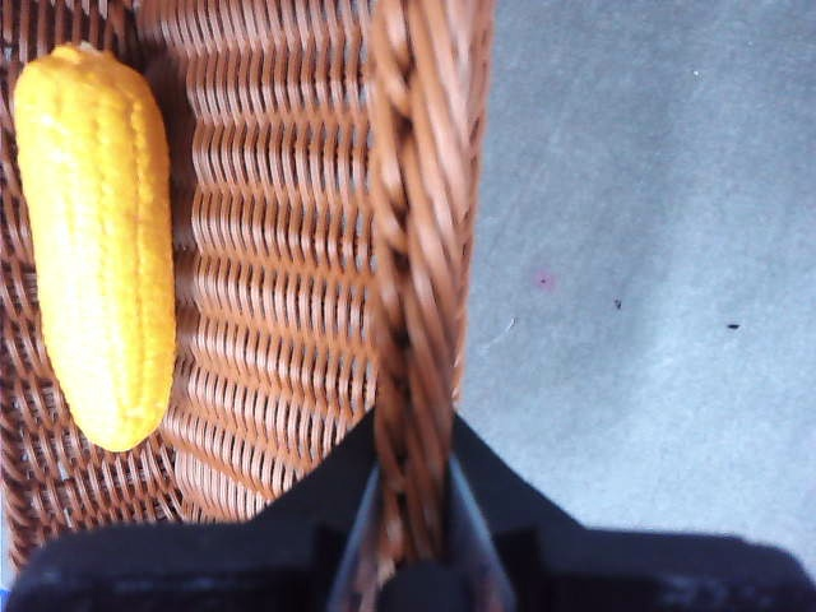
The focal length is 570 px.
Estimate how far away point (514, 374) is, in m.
0.29
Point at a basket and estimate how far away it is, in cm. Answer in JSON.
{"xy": [421, 255], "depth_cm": 9.3}
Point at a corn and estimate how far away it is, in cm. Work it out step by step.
Location: (96, 244)
Opposite edges: (77, 46), (134, 446)
Size in the image = sqrt((134 - 77)**2 + (446 - 46)**2) = 404 px
Real size ~ 13.6 cm
Distance from the camera = focal length * real size / size in the image = 570 * 13.6 / 404 = 19.2 cm
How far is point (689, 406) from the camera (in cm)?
28.6
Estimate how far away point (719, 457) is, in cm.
28.7
